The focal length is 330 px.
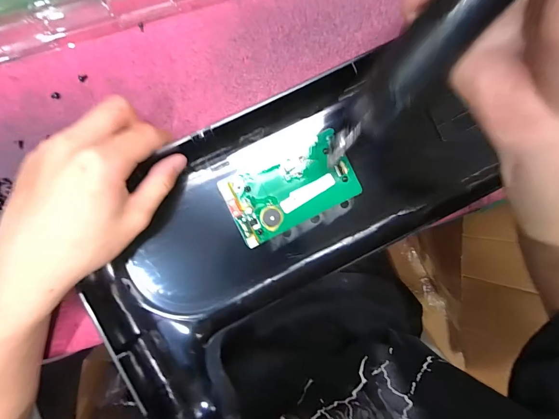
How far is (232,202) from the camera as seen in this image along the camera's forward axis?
0.866 ft

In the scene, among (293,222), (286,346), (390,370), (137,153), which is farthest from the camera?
(286,346)

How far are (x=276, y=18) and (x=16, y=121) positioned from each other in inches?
8.89

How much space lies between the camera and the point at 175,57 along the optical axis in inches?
10.58

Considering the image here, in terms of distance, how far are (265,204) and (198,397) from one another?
163mm

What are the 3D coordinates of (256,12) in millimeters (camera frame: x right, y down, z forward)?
(-19, -165, 273)

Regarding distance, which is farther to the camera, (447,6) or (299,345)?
(299,345)

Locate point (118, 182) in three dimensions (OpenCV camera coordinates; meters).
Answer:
(-0.097, -0.016, 0.196)

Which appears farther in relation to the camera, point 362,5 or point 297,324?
point 297,324

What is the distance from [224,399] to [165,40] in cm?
29.2

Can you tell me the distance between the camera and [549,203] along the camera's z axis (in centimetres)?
18.9

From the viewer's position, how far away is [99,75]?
0.859ft

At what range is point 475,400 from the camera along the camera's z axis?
10.42 inches

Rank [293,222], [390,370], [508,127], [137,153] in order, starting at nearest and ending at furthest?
[508,127] < [137,153] < [293,222] < [390,370]

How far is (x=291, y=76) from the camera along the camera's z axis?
277 mm

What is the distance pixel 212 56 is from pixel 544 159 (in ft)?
0.788

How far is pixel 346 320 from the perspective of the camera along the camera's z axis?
0.423 meters

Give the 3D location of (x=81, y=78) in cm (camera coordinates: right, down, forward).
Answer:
(-15.8, -10.5, 26.1)

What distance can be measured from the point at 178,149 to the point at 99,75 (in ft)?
0.313

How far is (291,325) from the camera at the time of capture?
1.398 feet

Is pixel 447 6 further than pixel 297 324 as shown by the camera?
No

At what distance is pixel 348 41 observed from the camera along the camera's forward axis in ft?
0.923

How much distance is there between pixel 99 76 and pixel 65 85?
27mm
